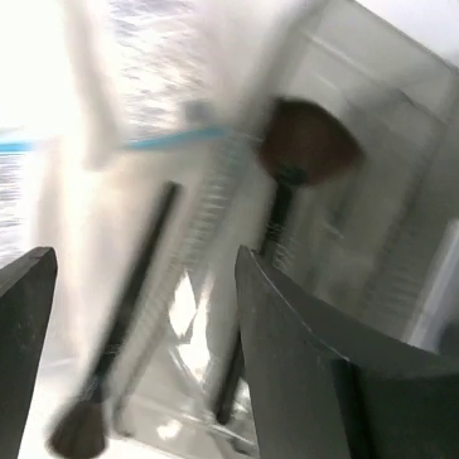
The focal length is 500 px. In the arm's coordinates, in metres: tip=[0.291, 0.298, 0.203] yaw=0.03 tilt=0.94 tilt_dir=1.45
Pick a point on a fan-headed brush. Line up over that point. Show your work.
Fan-headed brush: at (304, 141)
Going straight down, the gripper lands at: (100, 240)
Gap right in the picture ≈ 0.109 m
Gap up in the picture ≈ 0.059 m
Picture right, in the arm's axes = (cos(yaw), sin(yaw)) = (cos(0.03), sin(0.03)) = (1.000, 0.030)
Picture up, in the arm's axes = (-sin(yaw), cos(yaw)) = (-0.030, 1.000)
Move = gap right * picture right + gap up * picture up = 0.109 * (1.000, 0.030) + 0.059 * (-0.030, 1.000) = (0.107, 0.062) m
Goal = tip + move = (0.291, 0.298) + (0.107, 0.062) = (0.398, 0.360) m
Distance to move = sqrt(0.107^2 + 0.062^2) = 0.124 m
Lined up before moving (within 0.02 m)? 0.124 >= 0.02, so no
